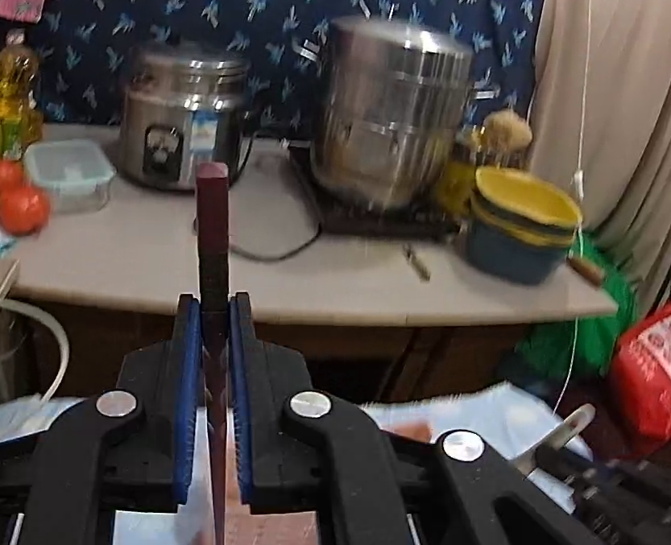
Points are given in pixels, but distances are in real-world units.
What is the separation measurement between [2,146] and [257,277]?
0.56 meters

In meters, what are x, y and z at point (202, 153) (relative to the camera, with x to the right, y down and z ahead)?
(-0.237, -0.214, 0.849)

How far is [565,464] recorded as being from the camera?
10.46 inches

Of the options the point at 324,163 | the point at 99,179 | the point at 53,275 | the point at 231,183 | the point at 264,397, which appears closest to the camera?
the point at 264,397

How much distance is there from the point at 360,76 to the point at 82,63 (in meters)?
0.68

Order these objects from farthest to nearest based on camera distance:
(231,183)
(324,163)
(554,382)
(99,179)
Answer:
(554,382)
(231,183)
(324,163)
(99,179)

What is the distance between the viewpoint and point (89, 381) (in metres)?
0.85

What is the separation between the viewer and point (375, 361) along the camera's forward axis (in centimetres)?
107.5

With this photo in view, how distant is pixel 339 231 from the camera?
0.89 meters

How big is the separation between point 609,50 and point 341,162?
77.7 centimetres

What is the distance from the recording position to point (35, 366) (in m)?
0.83

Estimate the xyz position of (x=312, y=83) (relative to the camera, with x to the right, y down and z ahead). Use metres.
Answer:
(-0.046, -0.451, 1.130)

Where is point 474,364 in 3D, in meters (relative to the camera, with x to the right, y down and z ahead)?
(0.315, 0.209, 1.067)

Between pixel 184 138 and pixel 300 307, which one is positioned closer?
pixel 300 307

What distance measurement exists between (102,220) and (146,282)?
18.5 cm

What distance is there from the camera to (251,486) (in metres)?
0.07

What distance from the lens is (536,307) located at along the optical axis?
2.779 feet

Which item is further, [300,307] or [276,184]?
[276,184]

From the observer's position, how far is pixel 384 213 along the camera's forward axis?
2.996ft

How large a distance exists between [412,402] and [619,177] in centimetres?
82.2

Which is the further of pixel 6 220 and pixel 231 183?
pixel 231 183

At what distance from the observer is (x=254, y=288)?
717 mm

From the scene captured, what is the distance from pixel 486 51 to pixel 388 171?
0.51m
